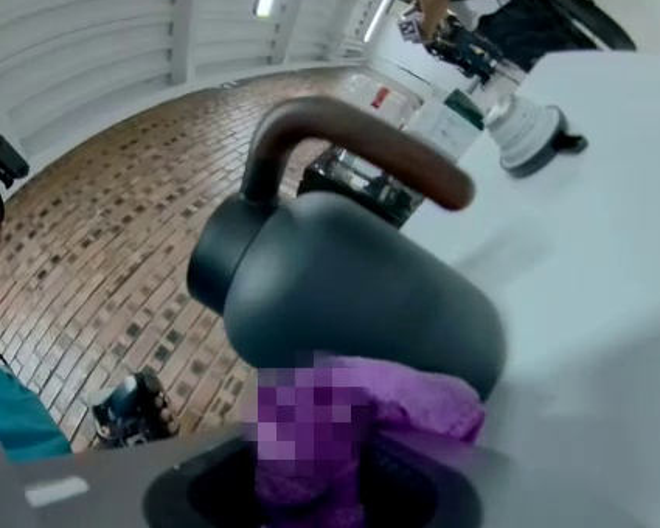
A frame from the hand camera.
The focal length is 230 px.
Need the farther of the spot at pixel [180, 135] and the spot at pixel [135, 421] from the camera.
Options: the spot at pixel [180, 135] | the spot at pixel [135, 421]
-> the spot at pixel [180, 135]
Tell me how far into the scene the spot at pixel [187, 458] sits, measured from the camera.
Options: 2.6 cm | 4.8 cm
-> 4.8 cm
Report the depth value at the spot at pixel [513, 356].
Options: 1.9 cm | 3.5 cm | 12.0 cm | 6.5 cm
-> 12.0 cm
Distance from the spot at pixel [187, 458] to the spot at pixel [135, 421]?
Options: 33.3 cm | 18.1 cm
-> 33.3 cm
